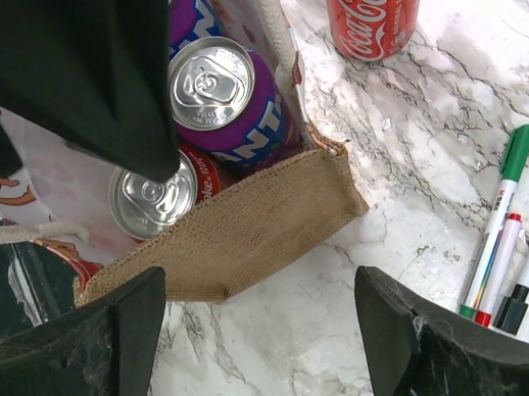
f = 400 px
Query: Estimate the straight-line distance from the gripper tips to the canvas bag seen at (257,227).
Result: 62 millimeters
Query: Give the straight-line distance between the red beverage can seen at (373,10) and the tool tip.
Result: 192 millimeters
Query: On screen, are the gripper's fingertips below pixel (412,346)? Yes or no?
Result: No
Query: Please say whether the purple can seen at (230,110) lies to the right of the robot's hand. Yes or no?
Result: No
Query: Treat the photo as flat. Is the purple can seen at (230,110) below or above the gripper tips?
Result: Above
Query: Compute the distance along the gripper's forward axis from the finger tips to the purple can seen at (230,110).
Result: 103 millimeters
